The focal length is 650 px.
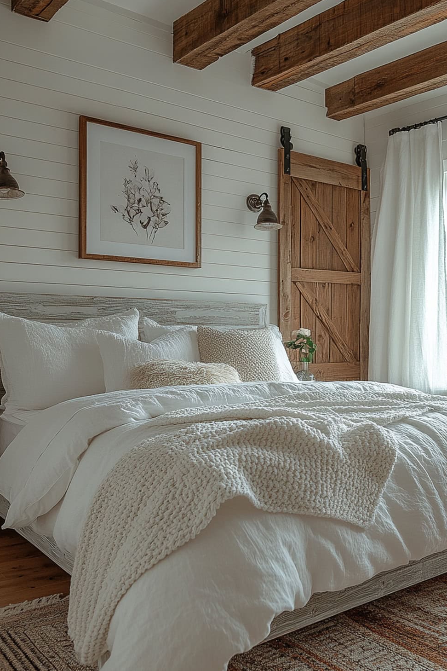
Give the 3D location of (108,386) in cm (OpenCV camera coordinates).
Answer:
(-52, 23, 295)

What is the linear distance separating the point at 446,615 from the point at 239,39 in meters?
2.92

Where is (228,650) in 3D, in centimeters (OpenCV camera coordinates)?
(1, 66, 135)

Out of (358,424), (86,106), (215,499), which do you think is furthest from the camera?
(86,106)

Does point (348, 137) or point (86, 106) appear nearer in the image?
point (86, 106)

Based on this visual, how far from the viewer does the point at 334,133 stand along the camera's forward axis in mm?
4780

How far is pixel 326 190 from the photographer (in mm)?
4727

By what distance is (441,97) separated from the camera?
4519mm

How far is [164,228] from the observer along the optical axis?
3.88m

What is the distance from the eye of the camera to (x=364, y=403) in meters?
2.37

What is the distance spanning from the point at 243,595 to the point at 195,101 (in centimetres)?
332

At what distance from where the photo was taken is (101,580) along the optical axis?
155cm

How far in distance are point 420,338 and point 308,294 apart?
0.83 m

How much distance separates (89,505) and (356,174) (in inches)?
150

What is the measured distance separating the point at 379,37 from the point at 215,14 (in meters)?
0.87

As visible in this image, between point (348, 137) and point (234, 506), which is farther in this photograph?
point (348, 137)

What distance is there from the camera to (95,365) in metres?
3.05

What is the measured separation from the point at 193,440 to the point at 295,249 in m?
3.02

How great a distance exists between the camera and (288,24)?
3871mm

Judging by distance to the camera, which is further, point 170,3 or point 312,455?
point 170,3

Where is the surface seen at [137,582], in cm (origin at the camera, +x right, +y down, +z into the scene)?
(-19, 55, 143)

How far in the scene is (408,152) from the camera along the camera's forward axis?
15.2 feet

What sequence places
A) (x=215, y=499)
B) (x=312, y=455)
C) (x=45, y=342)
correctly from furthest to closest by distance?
(x=45, y=342)
(x=312, y=455)
(x=215, y=499)
